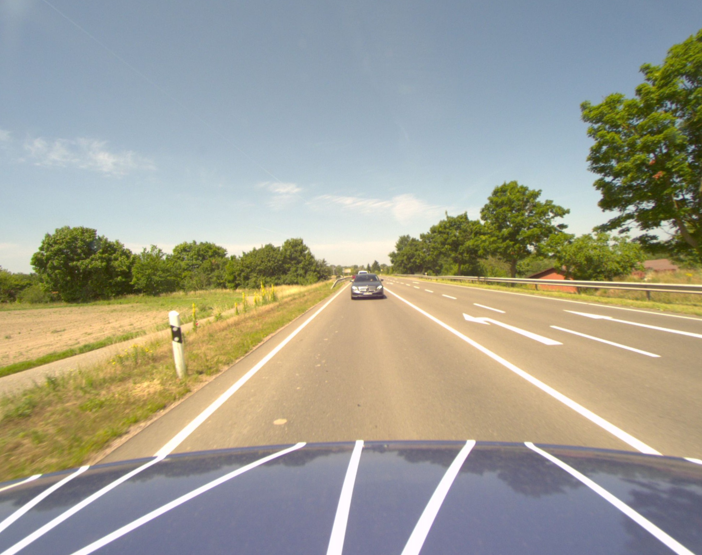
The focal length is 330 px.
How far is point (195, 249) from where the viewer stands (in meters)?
67.7

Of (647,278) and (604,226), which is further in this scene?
(647,278)

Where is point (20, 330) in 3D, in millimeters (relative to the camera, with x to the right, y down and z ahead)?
(-22202, 3601, 22897)

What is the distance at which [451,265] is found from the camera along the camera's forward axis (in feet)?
178

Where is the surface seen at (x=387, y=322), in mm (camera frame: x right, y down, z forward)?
(1209, 1459, 10606)

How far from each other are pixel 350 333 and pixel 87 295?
189 ft

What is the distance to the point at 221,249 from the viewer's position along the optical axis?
7305 cm

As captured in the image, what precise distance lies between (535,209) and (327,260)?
2081 inches

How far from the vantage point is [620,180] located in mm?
14008

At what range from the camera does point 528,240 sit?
24796mm

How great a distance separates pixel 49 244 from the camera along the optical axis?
47899mm

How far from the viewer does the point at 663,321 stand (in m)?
8.79

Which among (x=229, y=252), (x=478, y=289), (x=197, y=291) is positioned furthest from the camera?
(x=229, y=252)

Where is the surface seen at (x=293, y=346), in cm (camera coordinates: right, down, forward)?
(-132, 159, 765)

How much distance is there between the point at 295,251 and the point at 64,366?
140ft

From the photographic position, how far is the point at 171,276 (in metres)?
64.8

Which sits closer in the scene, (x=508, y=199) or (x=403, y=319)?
(x=403, y=319)

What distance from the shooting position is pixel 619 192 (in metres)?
12.6

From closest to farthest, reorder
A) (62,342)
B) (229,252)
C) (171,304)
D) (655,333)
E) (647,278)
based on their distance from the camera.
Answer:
(655,333), (62,342), (647,278), (171,304), (229,252)

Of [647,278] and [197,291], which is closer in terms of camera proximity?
[647,278]

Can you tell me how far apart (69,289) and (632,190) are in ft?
212

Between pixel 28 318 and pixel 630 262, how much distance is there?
58.7 m

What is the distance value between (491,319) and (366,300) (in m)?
9.41
